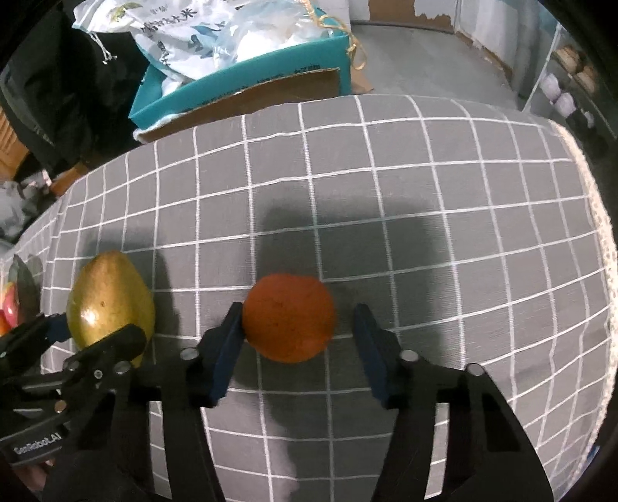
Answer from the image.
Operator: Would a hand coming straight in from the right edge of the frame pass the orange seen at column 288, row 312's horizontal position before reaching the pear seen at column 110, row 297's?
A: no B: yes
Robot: B
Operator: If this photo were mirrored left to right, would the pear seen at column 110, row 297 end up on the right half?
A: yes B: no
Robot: A
